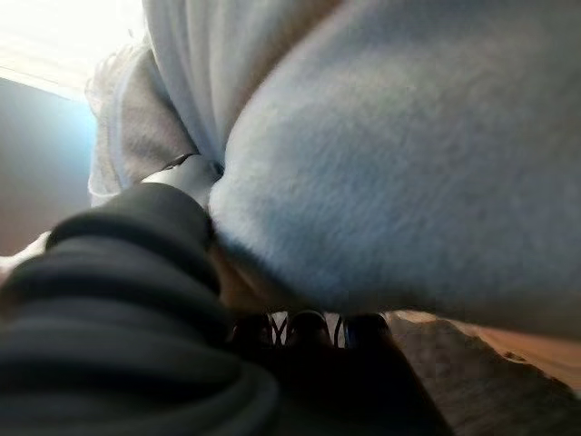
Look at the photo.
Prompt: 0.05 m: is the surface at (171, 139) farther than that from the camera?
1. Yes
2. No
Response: 1.

